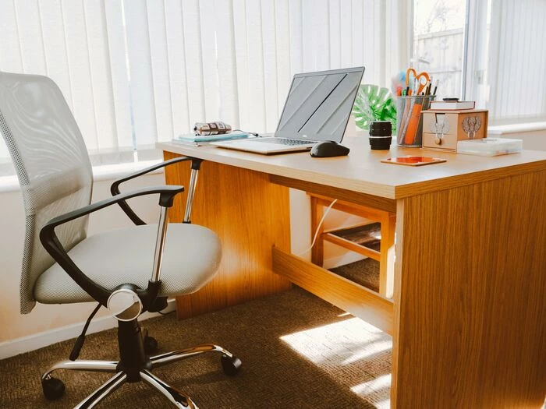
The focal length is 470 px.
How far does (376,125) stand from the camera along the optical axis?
5.02 ft

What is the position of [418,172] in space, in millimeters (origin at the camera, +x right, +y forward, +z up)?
(319, 1022, 70)

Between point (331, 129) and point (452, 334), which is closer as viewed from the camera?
point (452, 334)

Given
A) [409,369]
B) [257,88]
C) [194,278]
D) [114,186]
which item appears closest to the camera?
[409,369]

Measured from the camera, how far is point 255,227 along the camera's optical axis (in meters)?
2.21

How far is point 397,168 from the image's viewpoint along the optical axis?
1.08m

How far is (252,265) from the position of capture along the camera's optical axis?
7.34ft

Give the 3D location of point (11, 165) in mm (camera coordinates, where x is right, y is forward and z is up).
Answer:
(-1001, 1783, 149)

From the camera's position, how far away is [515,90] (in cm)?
342

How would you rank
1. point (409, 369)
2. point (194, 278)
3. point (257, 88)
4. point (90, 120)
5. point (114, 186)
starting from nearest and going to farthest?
point (409, 369)
point (194, 278)
point (114, 186)
point (90, 120)
point (257, 88)

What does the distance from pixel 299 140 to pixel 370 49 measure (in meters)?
1.21

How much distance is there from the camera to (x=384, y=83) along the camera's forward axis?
270 cm

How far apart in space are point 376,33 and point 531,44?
4.98 feet

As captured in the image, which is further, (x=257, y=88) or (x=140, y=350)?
(x=257, y=88)

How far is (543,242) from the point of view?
119 cm

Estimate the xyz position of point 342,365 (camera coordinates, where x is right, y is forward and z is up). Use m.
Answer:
(0.25, 1.70, -0.59)

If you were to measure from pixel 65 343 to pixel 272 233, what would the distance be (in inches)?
40.1

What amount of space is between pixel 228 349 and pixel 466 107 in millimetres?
1220

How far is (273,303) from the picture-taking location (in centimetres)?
224

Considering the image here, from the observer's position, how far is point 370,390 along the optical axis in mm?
1541

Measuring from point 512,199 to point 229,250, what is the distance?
132cm

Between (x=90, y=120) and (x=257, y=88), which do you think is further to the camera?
(x=257, y=88)

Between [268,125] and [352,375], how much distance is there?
1.26 m
